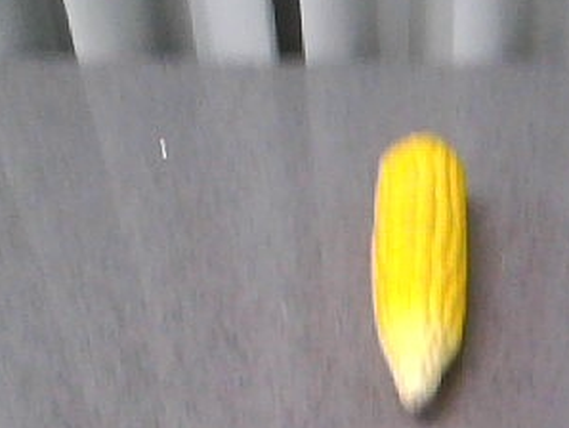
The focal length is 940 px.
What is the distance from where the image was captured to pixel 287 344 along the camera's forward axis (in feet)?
1.482

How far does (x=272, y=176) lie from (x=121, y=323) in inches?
5.84

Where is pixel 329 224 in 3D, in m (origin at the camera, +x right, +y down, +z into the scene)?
(0.025, 0.006, 0.532)

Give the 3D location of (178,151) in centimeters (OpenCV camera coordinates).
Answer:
(-6.6, -3.9, 61.3)

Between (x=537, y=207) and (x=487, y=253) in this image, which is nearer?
(x=487, y=253)

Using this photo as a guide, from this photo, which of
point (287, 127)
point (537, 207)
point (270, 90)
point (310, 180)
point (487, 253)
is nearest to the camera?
point (487, 253)

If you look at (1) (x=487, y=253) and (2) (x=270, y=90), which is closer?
(1) (x=487, y=253)

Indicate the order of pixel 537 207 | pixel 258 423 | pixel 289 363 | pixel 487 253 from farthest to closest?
pixel 537 207, pixel 487 253, pixel 289 363, pixel 258 423

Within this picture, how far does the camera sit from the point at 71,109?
67.0 cm

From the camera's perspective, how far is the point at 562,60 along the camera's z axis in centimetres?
68.9

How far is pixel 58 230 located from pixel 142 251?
0.055 m

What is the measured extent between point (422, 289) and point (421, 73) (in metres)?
0.303

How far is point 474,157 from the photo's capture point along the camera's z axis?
58.2 cm

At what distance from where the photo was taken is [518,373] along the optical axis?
420 mm

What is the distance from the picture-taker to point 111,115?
0.661m

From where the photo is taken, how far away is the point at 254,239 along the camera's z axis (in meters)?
0.526

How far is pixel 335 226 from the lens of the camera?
1.739 ft

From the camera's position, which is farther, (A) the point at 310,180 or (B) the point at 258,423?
(A) the point at 310,180

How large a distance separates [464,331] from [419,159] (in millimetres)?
98

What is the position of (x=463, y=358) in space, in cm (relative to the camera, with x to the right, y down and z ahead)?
(8.3, 6.7, 43.2)

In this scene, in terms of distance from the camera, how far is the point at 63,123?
65.5 centimetres

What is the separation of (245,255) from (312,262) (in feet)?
0.122

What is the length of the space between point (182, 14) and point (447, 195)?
1.192 ft
